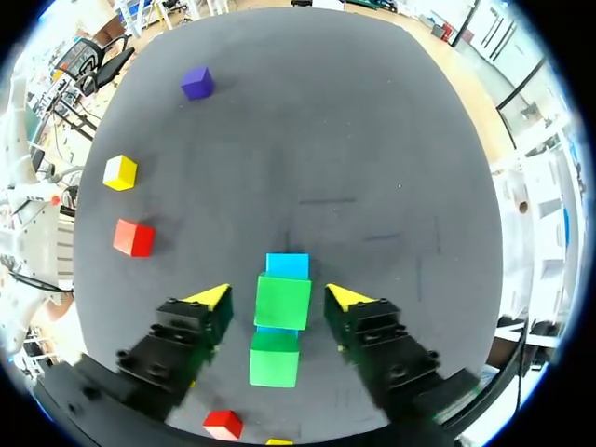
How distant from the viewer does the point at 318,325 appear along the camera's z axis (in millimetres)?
151

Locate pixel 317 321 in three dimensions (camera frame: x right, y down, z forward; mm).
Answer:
(27, 90, 152)

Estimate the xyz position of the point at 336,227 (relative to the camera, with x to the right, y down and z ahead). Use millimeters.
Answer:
(44, 9, 166)

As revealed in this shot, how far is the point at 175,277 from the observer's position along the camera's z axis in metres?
0.16

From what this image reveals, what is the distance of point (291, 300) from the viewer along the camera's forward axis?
0.336ft

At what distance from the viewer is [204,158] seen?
18.0cm

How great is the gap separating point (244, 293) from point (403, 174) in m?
0.19

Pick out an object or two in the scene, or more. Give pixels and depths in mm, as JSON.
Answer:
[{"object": "table", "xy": [372, 140], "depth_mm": 181}, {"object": "red cube", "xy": [133, 237], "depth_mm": 137}, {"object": "green cube", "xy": [281, 300], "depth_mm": 102}, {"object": "blue cube", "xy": [287, 266], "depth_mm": 132}]

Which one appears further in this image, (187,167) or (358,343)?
(187,167)

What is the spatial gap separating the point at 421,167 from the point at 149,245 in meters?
0.30

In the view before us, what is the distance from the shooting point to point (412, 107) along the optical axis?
19.1 centimetres

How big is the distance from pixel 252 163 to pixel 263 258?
0.286 feet

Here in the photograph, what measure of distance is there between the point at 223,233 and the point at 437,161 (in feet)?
0.81

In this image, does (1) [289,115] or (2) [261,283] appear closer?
(2) [261,283]

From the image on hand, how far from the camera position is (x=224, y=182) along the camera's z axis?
175mm

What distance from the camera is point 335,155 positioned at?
0.18 metres

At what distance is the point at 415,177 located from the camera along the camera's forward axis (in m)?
0.17

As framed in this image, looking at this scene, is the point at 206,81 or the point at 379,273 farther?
the point at 206,81
